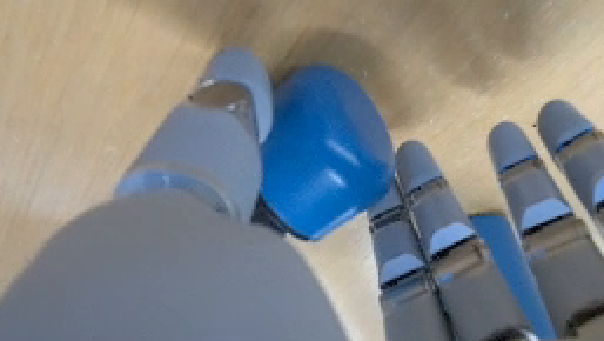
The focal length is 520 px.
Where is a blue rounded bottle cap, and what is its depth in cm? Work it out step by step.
Location: (327, 146)
Edge pixels: (326, 67), (326, 233)
Span in pixels = 233 - 67 = 166 px
True span ~ 4.4 cm
Distance from the camera = focal length * true span / span in pixels = 520 * 4.4 / 166 = 13.8 cm
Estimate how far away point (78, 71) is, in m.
0.137
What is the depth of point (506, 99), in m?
0.203
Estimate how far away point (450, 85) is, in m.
0.185
